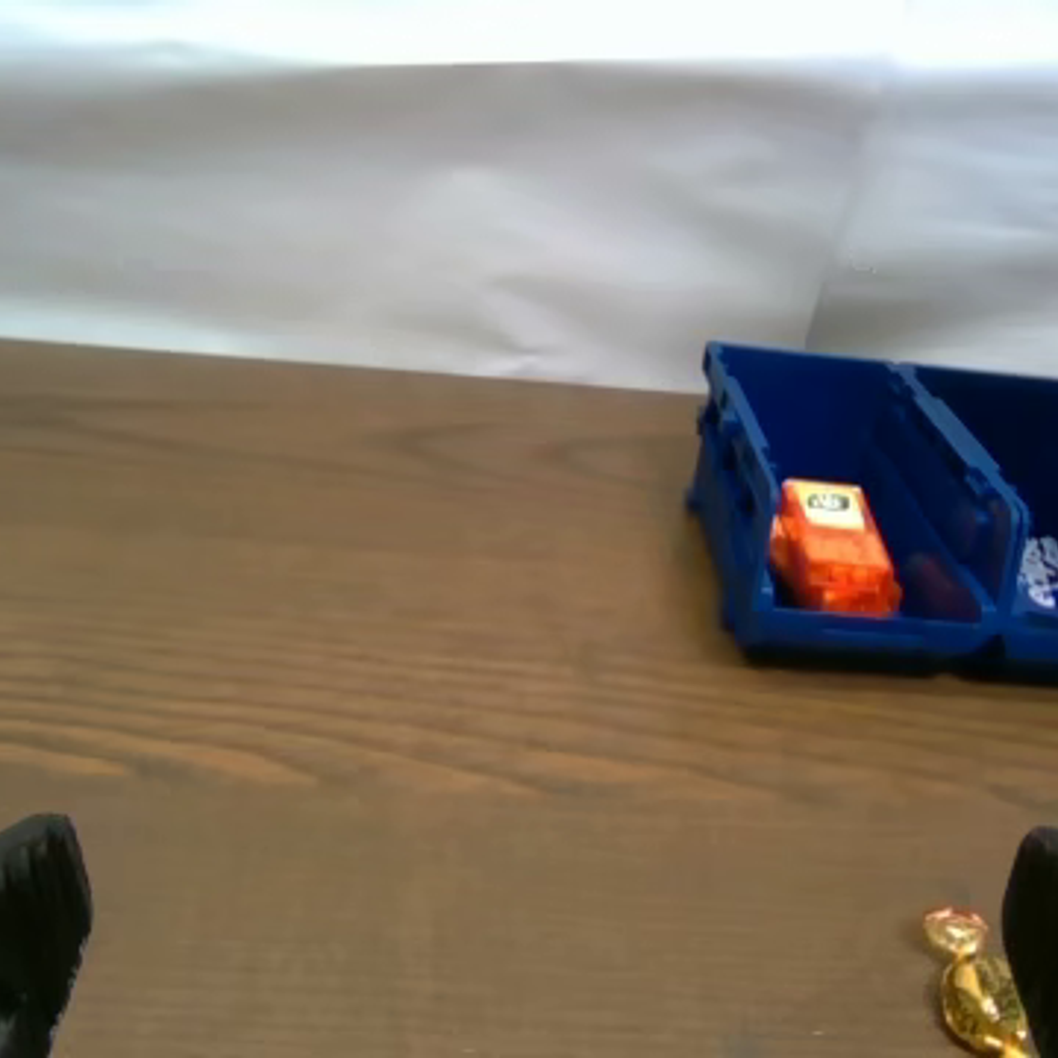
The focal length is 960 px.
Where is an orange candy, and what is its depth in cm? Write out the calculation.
Pixel: (830, 559)
Edge pixels: (770, 540), (884, 552)
Apparent size = √((884 − 770)² + (552 − 540)²) = 115 px
Physical size ≈ 4.6 cm
Depth = focal length × physical size / apparent size = 960 × 4.6 / 115 = 38.4 cm
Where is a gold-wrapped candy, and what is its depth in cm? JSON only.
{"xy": [980, 1003], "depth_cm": 26.4}
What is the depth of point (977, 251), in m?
0.57
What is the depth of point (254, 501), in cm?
46.9
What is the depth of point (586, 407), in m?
0.60
